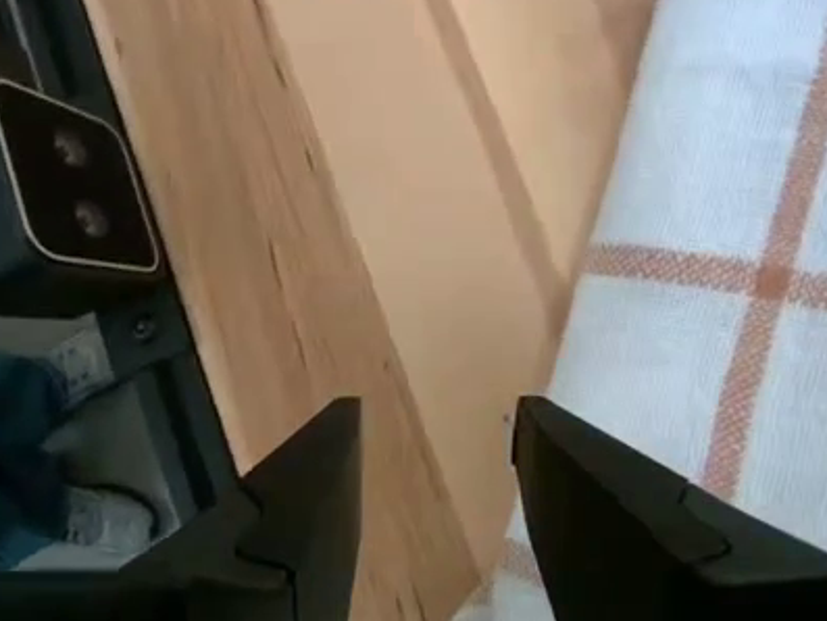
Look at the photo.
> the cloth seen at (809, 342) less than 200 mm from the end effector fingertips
yes
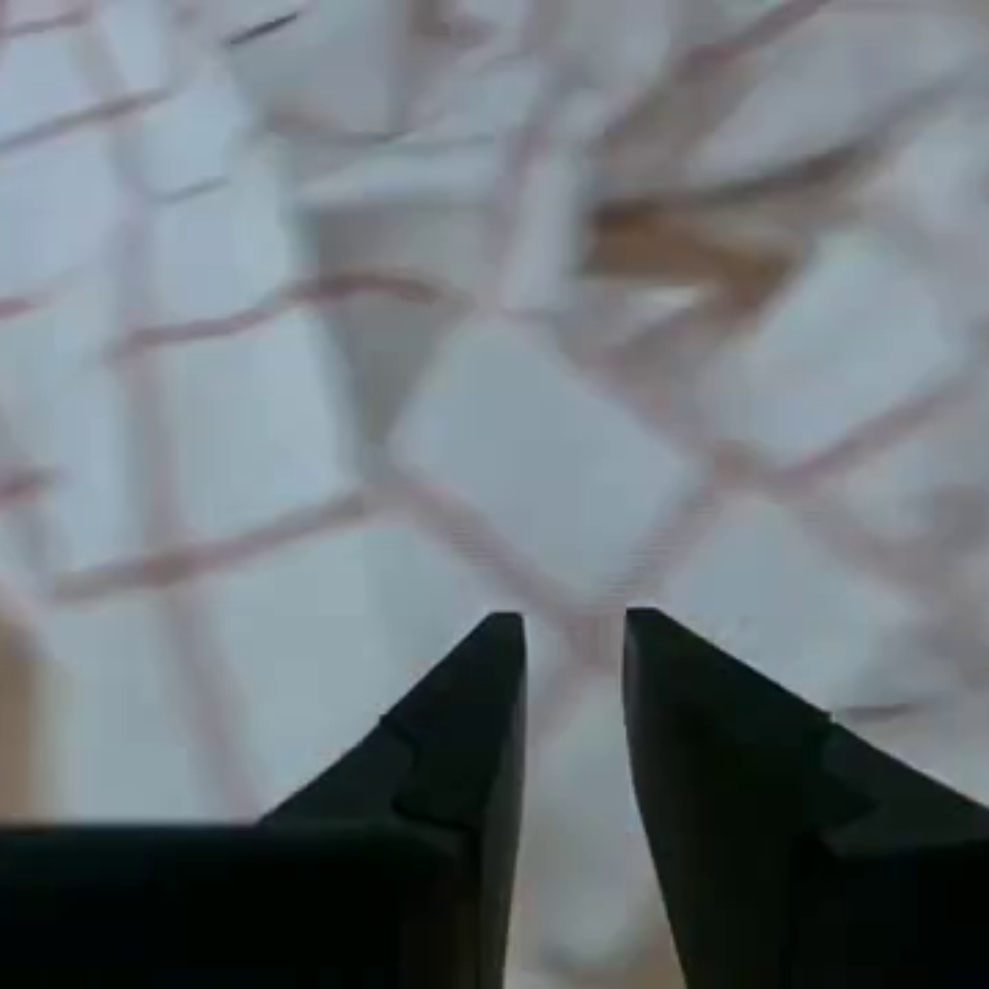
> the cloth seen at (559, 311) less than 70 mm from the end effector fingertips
no
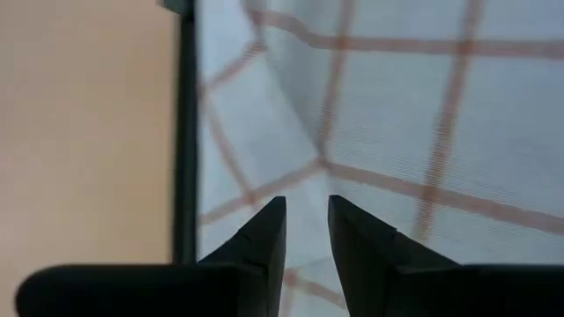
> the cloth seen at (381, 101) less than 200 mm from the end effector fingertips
yes
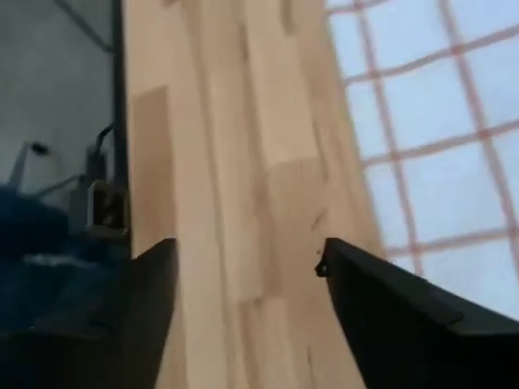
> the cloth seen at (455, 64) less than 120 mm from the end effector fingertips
no
